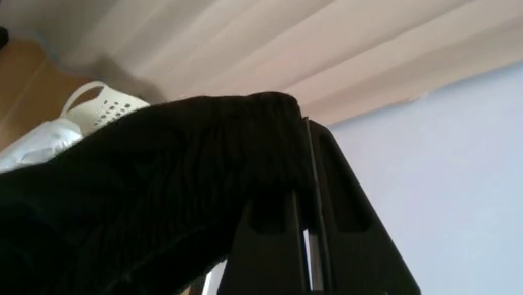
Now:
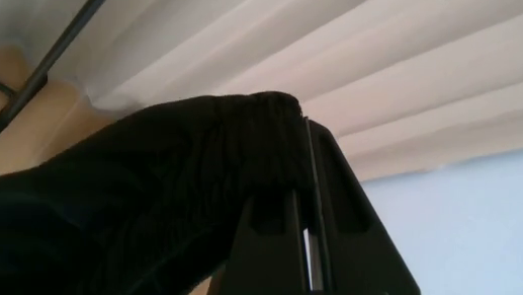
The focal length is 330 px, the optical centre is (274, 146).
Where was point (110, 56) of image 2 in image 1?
[71, 6]
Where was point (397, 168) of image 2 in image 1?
[379, 103]
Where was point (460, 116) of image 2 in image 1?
[439, 35]
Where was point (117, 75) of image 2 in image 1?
[81, 27]
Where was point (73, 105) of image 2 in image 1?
[40, 64]
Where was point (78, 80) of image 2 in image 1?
[42, 38]
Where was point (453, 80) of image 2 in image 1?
out of view
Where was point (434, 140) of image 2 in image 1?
[415, 67]
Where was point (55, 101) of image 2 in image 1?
[19, 60]
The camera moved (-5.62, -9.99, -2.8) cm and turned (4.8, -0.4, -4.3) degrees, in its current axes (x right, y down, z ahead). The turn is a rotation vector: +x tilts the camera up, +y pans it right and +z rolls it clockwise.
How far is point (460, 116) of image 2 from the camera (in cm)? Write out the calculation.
Same point in image 1: (439, 35)
Lens distortion: small
With the camera's turn undone = (439, 35) rotated by (-4.8, 0.4, 4.3) degrees = (445, 77)
Disparity in y = 77 - 116 = -39 px
Pixels from centre = 77 - 146 = -69 px
Depth = (focal length × move down - pixels from centre × move ahead) / disparity = (330 × (-9.99) - (-69) × (-2.8)) / (-39) = (-3296.7 - 193.2) / (-39) = -3489.9 / (-39) = 89.5 cm
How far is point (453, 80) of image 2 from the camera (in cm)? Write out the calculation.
Same point in image 1: out of view, so can't triangulate
Depth ≈ 79.8 cm
